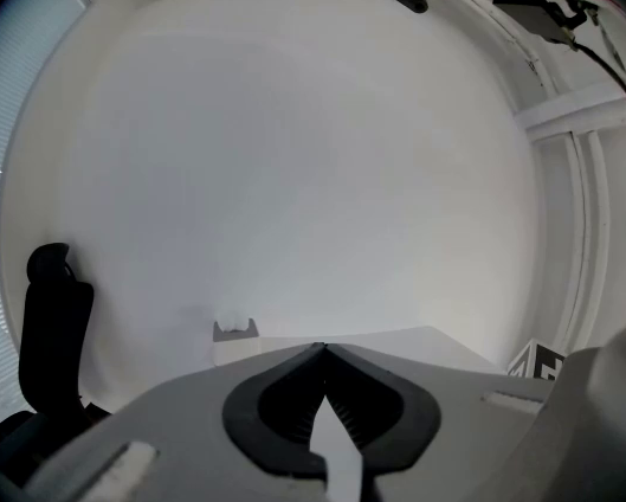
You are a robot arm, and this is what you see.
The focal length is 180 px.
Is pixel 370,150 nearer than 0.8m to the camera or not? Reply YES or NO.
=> YES.
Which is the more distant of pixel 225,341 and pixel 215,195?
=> Pixel 215,195.
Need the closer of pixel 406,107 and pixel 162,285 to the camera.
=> Pixel 162,285.
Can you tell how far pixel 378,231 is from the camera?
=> 0.531m.
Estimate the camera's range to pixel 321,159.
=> 0.491m.
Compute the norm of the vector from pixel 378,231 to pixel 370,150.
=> 0.258m.
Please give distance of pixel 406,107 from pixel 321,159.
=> 0.414m.
